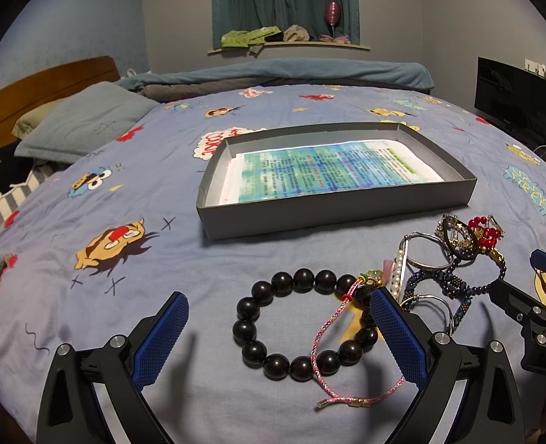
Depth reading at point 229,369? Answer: roughly 110 mm
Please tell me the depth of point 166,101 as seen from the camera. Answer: roughly 990 mm
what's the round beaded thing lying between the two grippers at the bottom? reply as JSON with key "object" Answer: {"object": "black bead bracelet"}
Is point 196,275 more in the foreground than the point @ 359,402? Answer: no
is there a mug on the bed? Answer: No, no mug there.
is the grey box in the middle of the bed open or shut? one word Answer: Open
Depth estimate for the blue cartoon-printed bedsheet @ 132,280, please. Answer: roughly 156 mm
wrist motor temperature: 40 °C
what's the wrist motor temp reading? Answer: 40 °C
